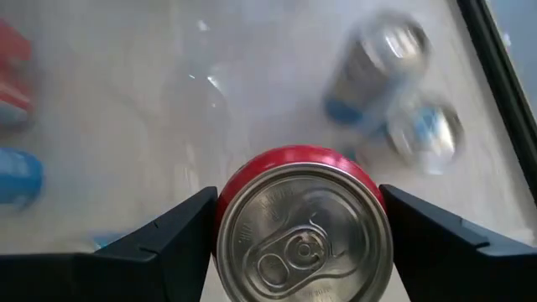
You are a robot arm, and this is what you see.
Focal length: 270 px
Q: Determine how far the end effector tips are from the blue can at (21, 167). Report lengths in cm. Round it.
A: 29
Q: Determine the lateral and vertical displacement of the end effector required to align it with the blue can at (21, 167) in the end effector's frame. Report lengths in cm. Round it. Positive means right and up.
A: -25, -5
